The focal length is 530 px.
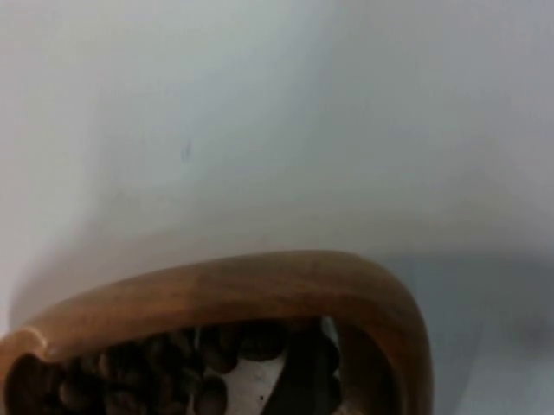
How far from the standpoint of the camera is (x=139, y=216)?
118mm

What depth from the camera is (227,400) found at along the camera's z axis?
0.118m

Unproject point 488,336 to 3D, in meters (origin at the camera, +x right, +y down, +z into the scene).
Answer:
(0.049, 0.026, 0.123)

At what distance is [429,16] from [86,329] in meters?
0.093

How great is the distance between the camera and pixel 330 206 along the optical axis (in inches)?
4.61

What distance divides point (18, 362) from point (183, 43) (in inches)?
2.90

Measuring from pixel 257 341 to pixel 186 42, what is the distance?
0.065m

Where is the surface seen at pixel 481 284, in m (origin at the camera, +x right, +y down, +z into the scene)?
(0.047, 0.014, 0.120)

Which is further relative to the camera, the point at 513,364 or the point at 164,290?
the point at 513,364

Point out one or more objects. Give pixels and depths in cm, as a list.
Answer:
- beans [174,373]: 11.4 cm

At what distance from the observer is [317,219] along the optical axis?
11.8 cm

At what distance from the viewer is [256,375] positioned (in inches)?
4.62

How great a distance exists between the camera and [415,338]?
0.352 feet

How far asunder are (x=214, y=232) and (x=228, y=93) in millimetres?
30

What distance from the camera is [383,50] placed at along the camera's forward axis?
0.361 feet

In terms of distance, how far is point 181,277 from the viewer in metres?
0.104
